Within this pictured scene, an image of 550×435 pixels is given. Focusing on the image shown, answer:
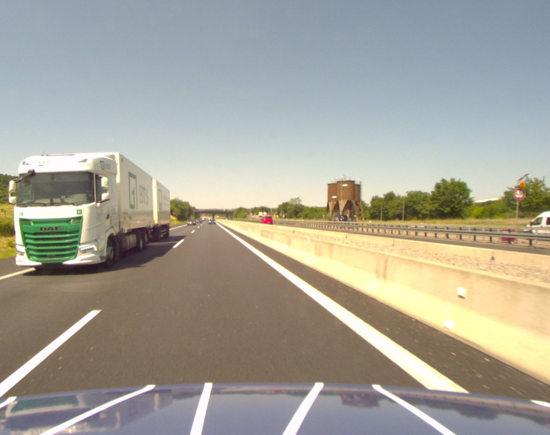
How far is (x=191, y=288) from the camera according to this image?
24.3 ft

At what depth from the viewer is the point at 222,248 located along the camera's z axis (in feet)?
55.5

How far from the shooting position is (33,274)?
8934 millimetres

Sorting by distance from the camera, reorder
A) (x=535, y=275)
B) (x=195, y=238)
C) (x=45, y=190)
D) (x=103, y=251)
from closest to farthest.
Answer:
(x=535, y=275), (x=103, y=251), (x=45, y=190), (x=195, y=238)

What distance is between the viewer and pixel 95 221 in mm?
8661

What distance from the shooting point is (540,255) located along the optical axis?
17.9 metres

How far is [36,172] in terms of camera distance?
27.2 ft

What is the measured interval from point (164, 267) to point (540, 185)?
65706 millimetres

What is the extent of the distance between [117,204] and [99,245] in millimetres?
2329

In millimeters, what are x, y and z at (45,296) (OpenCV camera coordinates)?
(-5098, 1763, 6366)

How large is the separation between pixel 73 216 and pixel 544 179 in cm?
6819

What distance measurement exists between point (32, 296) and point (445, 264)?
8.98m

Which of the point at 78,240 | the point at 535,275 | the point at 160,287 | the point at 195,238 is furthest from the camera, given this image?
the point at 195,238

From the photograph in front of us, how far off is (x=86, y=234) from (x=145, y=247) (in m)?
7.69

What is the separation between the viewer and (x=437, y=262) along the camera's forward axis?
812cm

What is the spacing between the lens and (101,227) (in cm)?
904

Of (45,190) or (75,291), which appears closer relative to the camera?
(75,291)

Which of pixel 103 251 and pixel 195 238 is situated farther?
pixel 195 238

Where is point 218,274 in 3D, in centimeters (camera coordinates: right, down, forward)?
(-172, 165, 934)

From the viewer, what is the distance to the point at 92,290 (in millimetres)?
6974

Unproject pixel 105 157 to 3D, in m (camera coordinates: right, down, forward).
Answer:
(-6.22, -2.21, 10.96)

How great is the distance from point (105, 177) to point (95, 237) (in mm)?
2144

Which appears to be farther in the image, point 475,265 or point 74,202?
point 74,202
